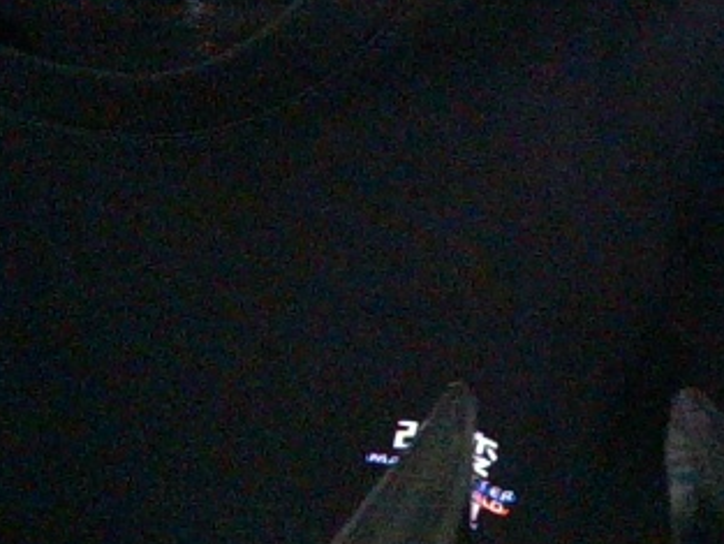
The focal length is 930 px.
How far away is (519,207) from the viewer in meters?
0.237

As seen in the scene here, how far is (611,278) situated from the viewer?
239mm

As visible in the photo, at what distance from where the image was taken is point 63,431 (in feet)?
0.993

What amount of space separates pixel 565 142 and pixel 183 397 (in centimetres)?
13.6

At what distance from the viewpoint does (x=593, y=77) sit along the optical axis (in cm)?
22.2

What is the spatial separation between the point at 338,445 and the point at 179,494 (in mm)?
58

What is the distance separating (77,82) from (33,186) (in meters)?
0.040

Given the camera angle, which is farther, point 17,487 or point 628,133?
point 17,487

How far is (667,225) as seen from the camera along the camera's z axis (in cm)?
23.4

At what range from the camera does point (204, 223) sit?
0.253 meters

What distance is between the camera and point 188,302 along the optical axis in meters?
0.266

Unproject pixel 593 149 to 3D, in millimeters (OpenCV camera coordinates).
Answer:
(58, -31, 228)

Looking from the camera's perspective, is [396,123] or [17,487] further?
[17,487]

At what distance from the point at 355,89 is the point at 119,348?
0.359 ft

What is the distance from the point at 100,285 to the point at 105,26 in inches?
2.81

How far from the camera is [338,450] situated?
0.925ft

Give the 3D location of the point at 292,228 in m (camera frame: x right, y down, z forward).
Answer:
(-0.018, -0.012, 0.249)

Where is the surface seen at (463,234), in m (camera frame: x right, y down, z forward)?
(0.027, -0.010, 0.245)

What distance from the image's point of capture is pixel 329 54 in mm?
218

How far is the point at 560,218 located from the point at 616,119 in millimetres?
29
